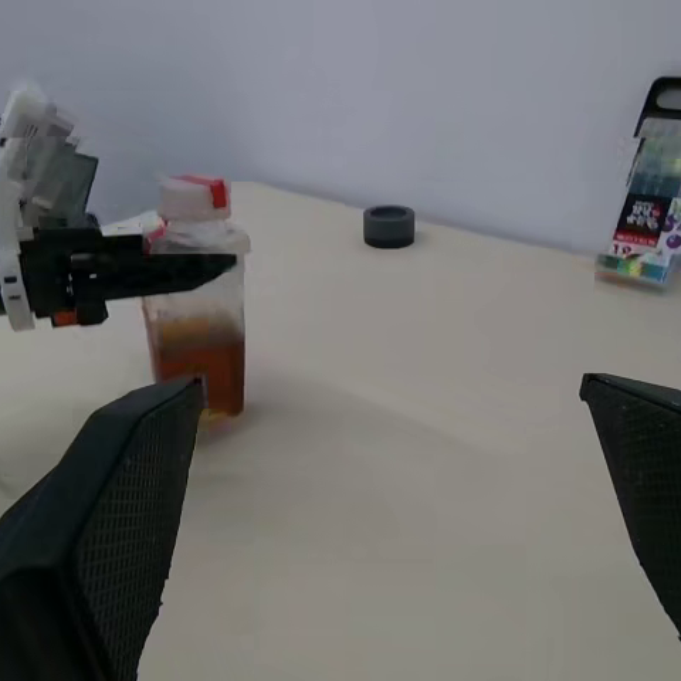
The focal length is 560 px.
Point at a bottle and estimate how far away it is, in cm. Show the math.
Location: (195, 327)
Edges: (144, 299), (243, 302)
Apparent span = √((243 - 144)² + (302 - 299)²) = 99 px
True span ≈ 5.5 cm
Distance = focal length · true span / apparent span = 560 · 5.5 / 99 = 31.1 cm
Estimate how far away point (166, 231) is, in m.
0.295
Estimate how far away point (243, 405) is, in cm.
37.5
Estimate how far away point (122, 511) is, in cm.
6.7
